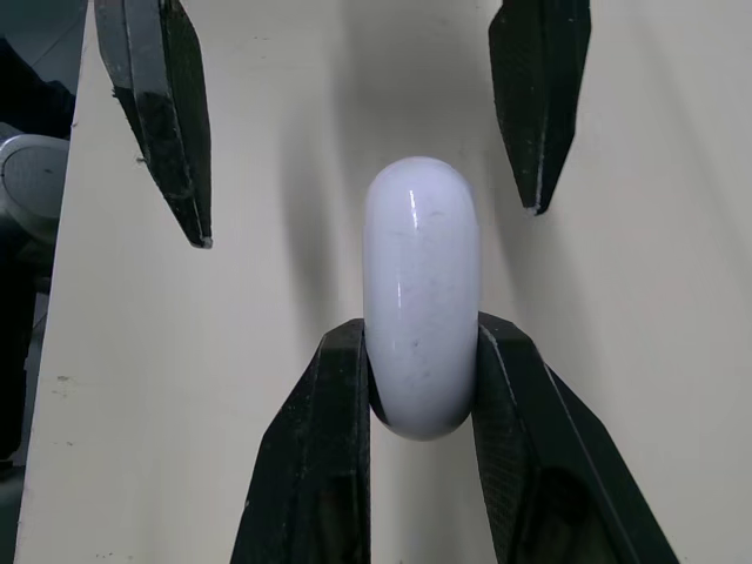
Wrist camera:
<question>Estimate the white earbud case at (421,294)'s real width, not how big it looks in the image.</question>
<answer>0.8in</answer>
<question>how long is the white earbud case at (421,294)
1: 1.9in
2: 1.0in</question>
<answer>1: 1.9in</answer>
